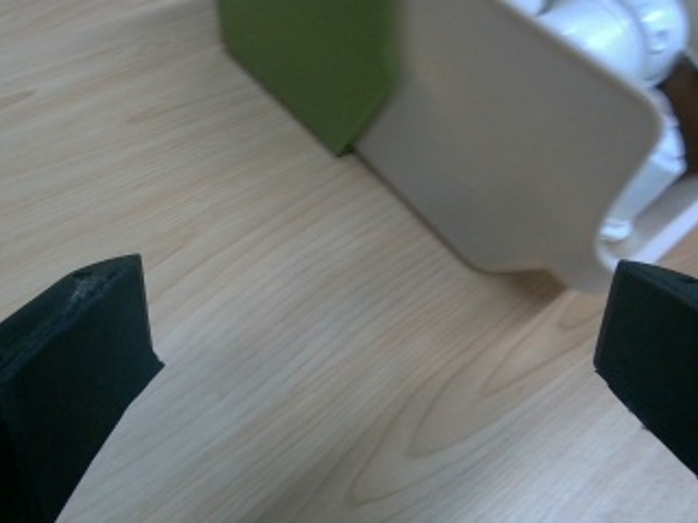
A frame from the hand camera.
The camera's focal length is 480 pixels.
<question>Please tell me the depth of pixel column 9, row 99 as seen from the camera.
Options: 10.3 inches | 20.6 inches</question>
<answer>10.3 inches</answer>
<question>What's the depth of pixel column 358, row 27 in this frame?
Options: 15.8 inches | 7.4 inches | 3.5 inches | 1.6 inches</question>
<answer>7.4 inches</answer>
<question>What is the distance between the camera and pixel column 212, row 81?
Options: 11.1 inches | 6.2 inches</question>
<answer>11.1 inches</answer>
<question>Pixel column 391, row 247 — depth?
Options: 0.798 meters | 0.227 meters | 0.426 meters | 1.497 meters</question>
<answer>0.227 meters</answer>
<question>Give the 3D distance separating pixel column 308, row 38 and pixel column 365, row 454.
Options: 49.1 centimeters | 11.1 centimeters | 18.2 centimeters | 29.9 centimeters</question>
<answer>18.2 centimeters</answer>
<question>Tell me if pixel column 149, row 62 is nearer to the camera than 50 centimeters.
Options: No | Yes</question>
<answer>Yes</answer>
